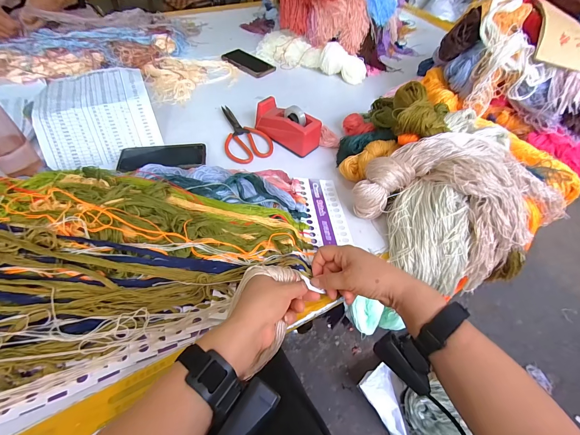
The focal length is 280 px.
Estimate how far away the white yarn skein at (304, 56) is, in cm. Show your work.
Opposite edges: (257, 45), (366, 71)
True size parallel to the image plane: about 33.6 cm
Apparent size = sqrt((366 - 257)^2 + (71 - 45)^2) = 112 px
Distance from the camera = focal length * true size / apparent size = 280 * 33.6 / 112 = 84.0 cm
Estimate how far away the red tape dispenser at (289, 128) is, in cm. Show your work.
Opposite edges: (256, 112), (319, 143)
True size parallel to the image plane: about 15.4 cm
Apparent size = sqrt((319 - 256)^2 + (143 - 112)^2) = 70 px
Distance from the camera = focal length * true size / apparent size = 280 * 15.4 / 70 = 61.6 cm
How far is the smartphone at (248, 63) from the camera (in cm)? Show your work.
Opposite edges: (227, 52), (269, 73)
True size parallel to the image plane: about 14.0 cm
Apparent size = sqrt((269 - 227)^2 + (73 - 52)^2) = 47 px
Distance from the camera = focal length * true size / apparent size = 280 * 14.0 / 47 = 83.4 cm
